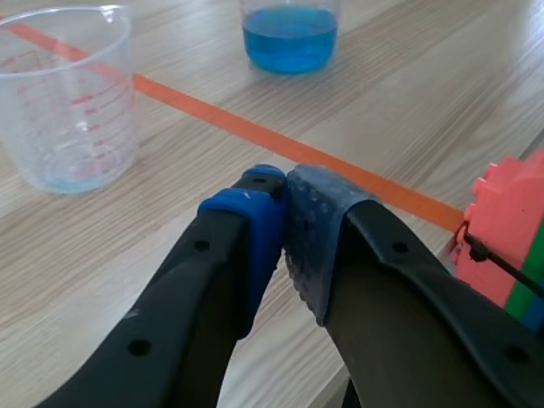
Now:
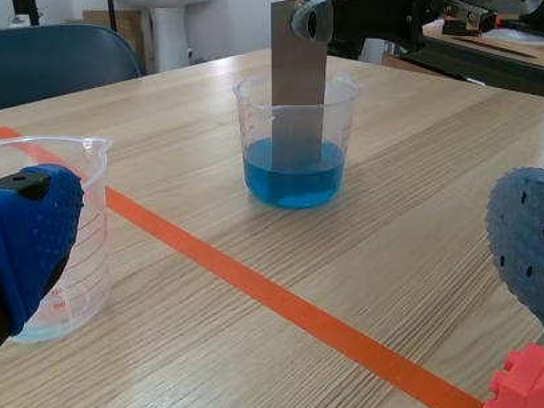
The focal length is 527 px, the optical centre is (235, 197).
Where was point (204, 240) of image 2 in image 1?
[214, 104]
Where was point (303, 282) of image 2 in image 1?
[308, 132]
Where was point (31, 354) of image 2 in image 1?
[77, 202]
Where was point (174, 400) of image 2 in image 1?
hidden
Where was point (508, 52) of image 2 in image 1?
out of view
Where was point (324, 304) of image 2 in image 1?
[328, 149]
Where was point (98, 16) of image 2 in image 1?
out of view
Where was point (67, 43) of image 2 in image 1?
out of view
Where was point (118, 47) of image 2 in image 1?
out of view
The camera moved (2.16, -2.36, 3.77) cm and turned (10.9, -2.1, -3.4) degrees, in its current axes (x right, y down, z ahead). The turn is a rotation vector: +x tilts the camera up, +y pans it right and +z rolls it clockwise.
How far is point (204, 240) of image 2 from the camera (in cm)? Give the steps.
In image 1: (214, 104)
Lens distortion: small
Without the rotation = (214, 104) rotated by (-10.9, 2.1, 3.4) degrees = (236, 205)
Shift in y = 205 - 240 = -35 px
Pixels from centre = 205 - 197 = 8 px
Depth = (focal length * move down - pixels from centre * move ahead) / shift = (527 * (-2.36) - 8 * 3.77) / (-35) = (-1243.72 - 30.16) / (-35) = -1273.88 / (-35) = 36.4 cm
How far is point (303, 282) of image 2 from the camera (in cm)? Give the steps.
In image 1: (308, 132)
Lens distortion: small
Without the rotation = (308, 132) rotated by (-10.9, 2.1, 3.4) degrees = (328, 238)
Shift in y = 238 - 282 = -44 px
Pixels from centre = 238 - 197 = 41 px
Depth = (focal length * move down - pixels from centre * move ahead) / shift = (527 * (-2.36) - 41 * 3.77) / (-44) = (-1243.72 - 154.57) / (-44) = -1398.29 / (-44) = 31.8 cm
